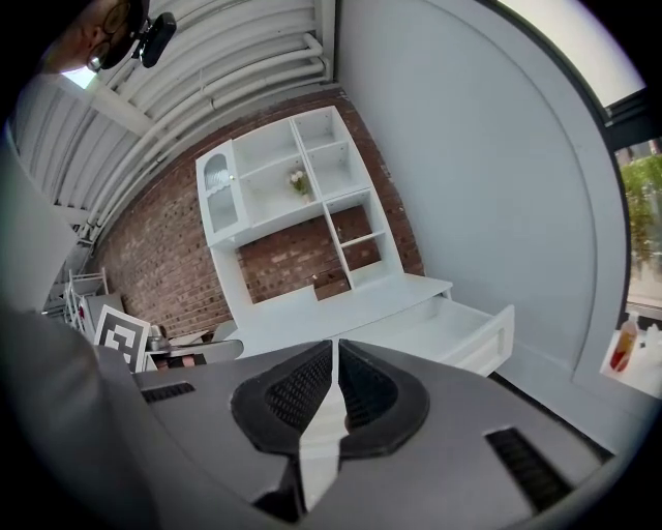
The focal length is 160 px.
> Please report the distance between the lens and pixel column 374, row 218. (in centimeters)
About 89.1 centimeters from the camera.
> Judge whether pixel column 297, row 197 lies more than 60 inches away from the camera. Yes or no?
No.
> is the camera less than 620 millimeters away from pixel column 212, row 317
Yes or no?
No.
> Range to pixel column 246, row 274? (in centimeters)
Depth: 109.3 centimeters.
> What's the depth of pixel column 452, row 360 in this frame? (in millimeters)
It's 221 millimeters away.
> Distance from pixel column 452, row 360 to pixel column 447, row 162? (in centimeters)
I'd say 81.1 centimeters.
